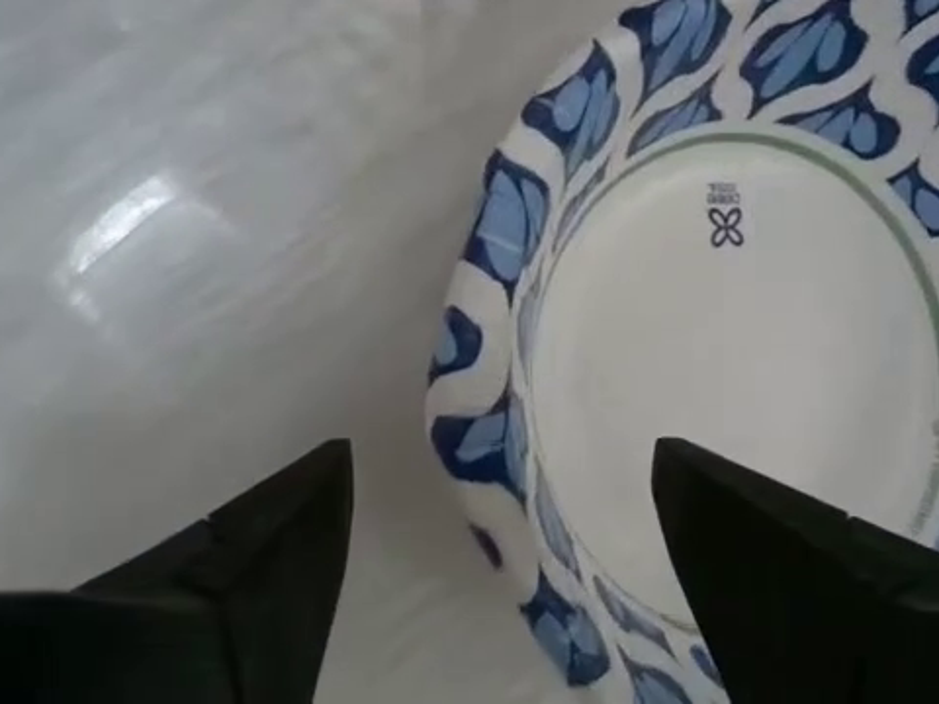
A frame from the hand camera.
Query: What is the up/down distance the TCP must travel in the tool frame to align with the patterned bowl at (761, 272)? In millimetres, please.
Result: up 21
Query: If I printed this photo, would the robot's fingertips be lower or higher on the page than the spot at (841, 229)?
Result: lower
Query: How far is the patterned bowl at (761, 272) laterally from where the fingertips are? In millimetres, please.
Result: right 70
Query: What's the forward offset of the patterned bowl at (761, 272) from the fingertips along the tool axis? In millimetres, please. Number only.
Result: 63
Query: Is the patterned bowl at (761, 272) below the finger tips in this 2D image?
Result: no
